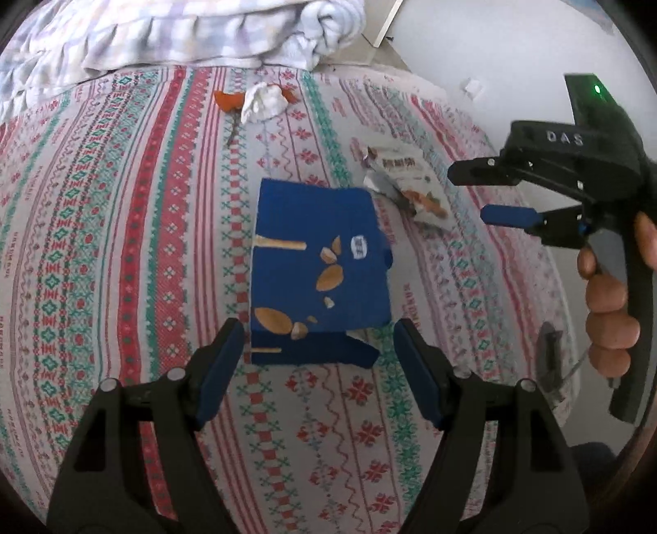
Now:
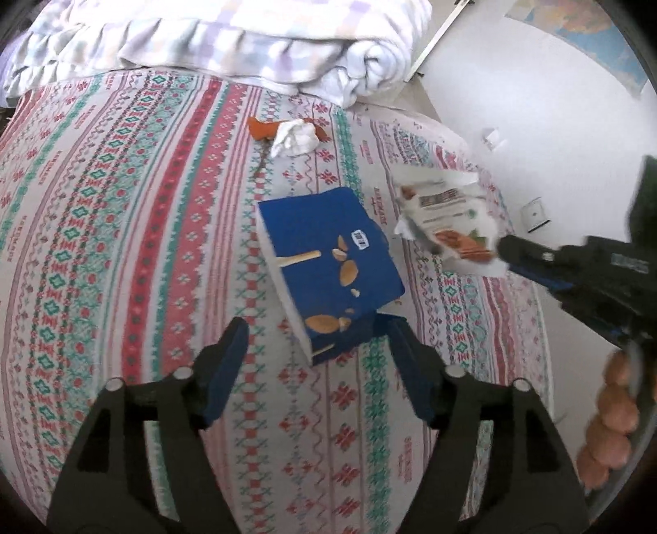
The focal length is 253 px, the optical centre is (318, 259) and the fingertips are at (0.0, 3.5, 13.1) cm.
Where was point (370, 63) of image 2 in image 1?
[325, 21]
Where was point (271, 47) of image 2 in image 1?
[227, 26]
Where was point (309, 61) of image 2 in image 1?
[266, 31]
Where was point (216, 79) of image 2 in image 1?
[180, 68]
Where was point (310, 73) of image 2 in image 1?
[268, 42]
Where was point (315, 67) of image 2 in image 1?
[273, 36]
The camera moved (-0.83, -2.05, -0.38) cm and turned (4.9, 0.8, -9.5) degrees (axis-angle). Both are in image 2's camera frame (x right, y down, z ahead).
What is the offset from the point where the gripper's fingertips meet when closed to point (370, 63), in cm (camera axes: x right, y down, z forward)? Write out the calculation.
In image 1: (325, 21)
Lens distortion: too large to triangulate
Depth ≈ 17.0 cm
Right of the camera ≈ 4.6 cm
Down from the camera ≈ -17.3 cm
From the fingertips = (right, down, depth) − fingertips = (4.6, -17.3, 17.0) − (0.0, 3.5, 13.1) = (4.6, -20.8, 3.9) cm
Between the fingers? no
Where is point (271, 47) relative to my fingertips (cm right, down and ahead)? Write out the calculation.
In image 1: (227, 26)
Lens distortion: too large to triangulate
Depth ≈ 16.7 cm
Right of the camera ≈ -4.3 cm
Down from the camera ≈ -19.4 cm
From the fingertips = (right, down, depth) − fingertips = (-4.3, -19.4, 16.7) − (0.0, 3.5, 13.1) = (-4.3, -22.9, 3.6) cm
Between the fingers? no
